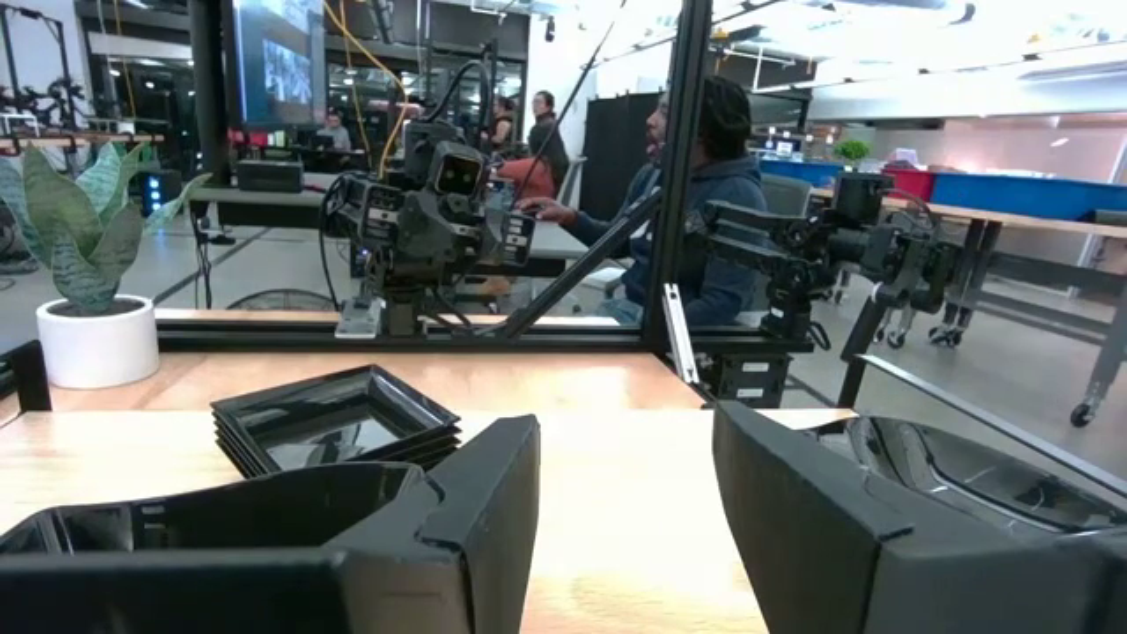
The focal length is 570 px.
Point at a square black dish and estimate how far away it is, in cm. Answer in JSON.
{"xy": [349, 414], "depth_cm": 22.1}
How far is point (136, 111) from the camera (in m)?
4.628
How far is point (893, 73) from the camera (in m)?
5.016
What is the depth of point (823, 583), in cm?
6.8
